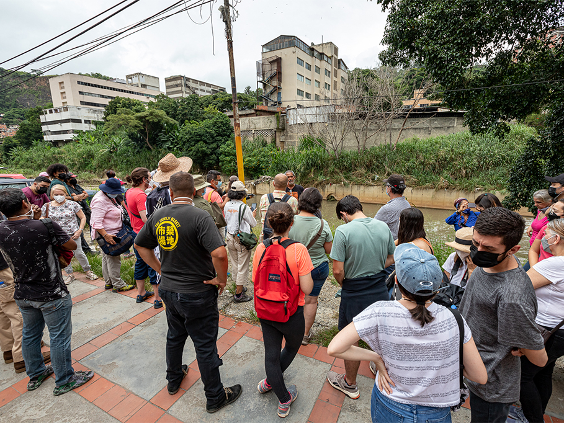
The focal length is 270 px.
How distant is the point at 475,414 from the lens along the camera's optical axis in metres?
1.51

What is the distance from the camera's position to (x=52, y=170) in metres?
4.72

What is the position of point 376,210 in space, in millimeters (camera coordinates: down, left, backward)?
(-52, -4925, -13799)

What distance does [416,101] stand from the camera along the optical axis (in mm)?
14666

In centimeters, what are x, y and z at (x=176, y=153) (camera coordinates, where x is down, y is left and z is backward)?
(-463, 833, -2191)

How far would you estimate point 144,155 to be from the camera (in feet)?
77.9

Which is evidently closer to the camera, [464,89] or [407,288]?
[407,288]

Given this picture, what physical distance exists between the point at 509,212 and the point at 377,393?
1.20m

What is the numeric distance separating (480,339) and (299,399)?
1505 millimetres

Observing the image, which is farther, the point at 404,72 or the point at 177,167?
the point at 404,72

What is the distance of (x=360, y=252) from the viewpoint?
2248 millimetres

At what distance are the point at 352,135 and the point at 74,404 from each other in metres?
17.7

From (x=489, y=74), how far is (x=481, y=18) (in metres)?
1.21

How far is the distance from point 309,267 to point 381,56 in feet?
21.5

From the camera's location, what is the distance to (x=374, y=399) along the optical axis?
136 cm

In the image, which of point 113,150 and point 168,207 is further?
point 113,150

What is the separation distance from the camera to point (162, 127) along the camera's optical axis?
75.8 ft

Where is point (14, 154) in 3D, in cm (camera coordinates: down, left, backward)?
(-659, 3053, -3238)

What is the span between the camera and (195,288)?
213 cm

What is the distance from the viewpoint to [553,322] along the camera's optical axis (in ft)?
5.59

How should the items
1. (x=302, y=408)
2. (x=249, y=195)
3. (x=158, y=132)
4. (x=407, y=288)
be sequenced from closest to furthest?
(x=407, y=288) → (x=302, y=408) → (x=249, y=195) → (x=158, y=132)

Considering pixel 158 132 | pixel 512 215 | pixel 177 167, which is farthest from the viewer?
pixel 158 132

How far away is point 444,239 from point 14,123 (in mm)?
70135
